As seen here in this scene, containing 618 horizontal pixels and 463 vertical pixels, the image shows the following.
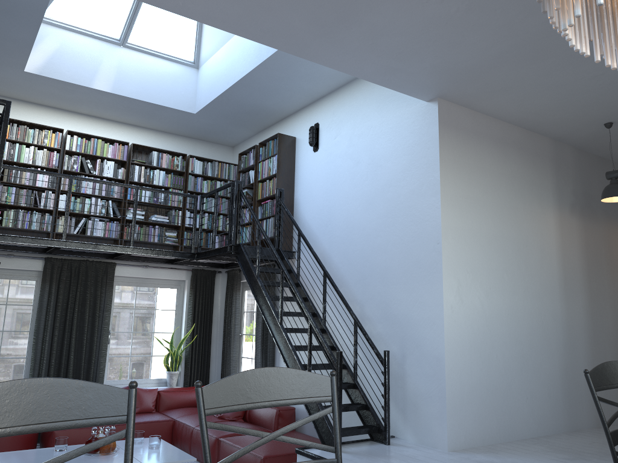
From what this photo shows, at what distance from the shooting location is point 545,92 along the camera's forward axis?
5.17 meters

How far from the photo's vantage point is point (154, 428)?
6.70 m

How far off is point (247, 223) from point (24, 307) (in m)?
3.19

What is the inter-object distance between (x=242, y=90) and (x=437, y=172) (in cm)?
296

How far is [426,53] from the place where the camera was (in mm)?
4490

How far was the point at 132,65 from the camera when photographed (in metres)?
7.33

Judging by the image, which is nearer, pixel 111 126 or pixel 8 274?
pixel 8 274

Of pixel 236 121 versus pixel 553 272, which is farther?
pixel 236 121

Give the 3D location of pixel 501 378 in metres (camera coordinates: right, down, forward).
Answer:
(1.88, 1.65, 5.22)

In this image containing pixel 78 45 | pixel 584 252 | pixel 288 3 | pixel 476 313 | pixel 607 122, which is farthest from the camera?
pixel 78 45

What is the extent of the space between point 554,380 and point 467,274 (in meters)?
1.70

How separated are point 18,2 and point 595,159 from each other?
6.89 m

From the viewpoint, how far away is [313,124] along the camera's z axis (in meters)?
7.19

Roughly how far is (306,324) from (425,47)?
374 centimetres

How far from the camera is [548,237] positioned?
6.06 meters

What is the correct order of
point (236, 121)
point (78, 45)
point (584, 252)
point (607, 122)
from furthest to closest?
point (236, 121) → point (78, 45) → point (584, 252) → point (607, 122)

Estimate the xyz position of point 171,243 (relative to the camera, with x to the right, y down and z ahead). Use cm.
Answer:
(-207, 51, 803)

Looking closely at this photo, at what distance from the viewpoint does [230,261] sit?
783 cm

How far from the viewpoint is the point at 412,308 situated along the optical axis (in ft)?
17.2

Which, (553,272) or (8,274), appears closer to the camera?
(553,272)

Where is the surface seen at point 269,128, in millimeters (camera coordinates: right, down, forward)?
(-607, -1261, 8218)

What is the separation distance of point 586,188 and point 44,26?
23.4 ft

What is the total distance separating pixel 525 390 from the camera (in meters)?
5.40
